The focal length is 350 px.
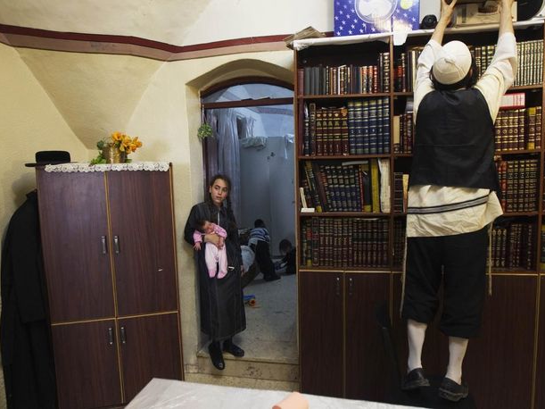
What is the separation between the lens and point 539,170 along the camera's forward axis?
6.42ft

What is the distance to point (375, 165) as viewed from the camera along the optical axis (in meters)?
2.14

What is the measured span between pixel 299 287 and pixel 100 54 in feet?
6.57

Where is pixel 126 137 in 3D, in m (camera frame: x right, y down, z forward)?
(-0.97, -0.44, 2.32)

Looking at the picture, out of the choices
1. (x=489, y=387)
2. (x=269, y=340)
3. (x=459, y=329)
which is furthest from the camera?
(x=269, y=340)

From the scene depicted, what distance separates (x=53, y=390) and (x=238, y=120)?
12.8 feet

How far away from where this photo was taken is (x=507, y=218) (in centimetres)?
208

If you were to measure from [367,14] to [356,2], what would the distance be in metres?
0.10

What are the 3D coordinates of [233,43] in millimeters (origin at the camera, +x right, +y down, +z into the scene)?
(-274, -1123, 2442)

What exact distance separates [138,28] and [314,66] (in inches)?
46.4

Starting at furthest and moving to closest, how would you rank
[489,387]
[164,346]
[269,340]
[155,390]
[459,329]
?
[269,340]
[164,346]
[489,387]
[459,329]
[155,390]

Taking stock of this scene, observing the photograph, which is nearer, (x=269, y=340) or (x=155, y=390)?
(x=155, y=390)

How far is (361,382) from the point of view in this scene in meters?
2.17

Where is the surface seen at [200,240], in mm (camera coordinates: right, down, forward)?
(-512, 256, 2484)

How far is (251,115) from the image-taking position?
558 centimetres

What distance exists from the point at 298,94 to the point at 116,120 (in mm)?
1385

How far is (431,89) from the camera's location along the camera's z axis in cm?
149

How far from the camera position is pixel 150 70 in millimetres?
2499

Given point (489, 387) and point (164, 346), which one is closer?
point (489, 387)

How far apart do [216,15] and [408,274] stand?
2097 millimetres

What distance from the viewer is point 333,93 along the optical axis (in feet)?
7.01

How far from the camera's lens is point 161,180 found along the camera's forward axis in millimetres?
2309

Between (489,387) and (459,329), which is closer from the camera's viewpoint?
(459,329)
